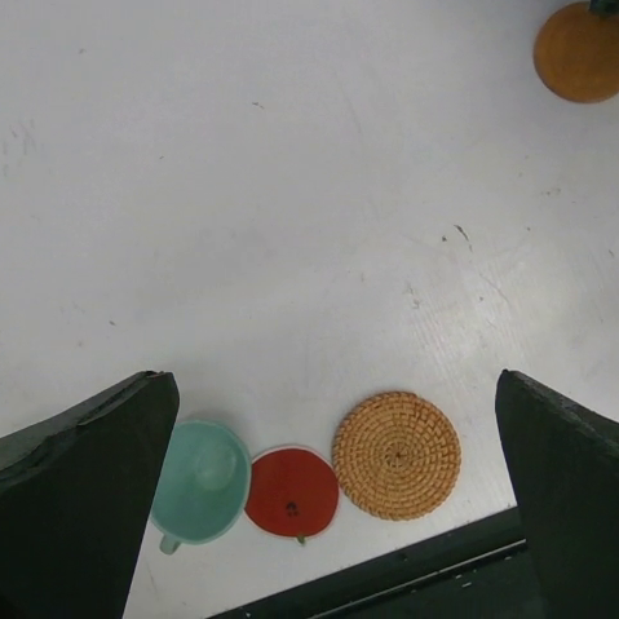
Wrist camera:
To get the tan coaster @ (396, 443) to the position of the cup @ (202, 493), move it in camera terms 16.5cm left, 4.3cm down and 0.5cm forward.
To line the red coaster @ (293, 483) up with the gripper, the robot's other arm would have to move it in this image to the right.
